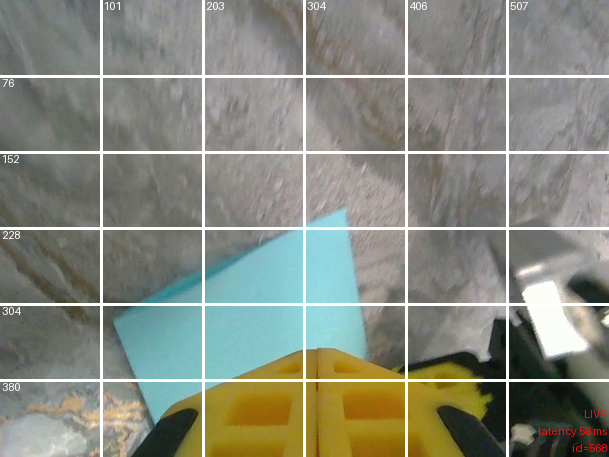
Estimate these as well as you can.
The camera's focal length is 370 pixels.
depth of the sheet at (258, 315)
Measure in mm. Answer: 137 millimeters.
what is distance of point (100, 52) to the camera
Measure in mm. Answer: 95 millimeters.
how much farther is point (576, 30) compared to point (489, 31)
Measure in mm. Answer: 102 millimeters.
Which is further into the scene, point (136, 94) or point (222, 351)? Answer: Point (222, 351).
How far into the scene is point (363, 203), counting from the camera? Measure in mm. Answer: 168 millimeters.
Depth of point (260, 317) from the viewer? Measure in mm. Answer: 138 millimeters.
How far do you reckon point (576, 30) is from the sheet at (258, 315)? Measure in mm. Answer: 382 millimeters.
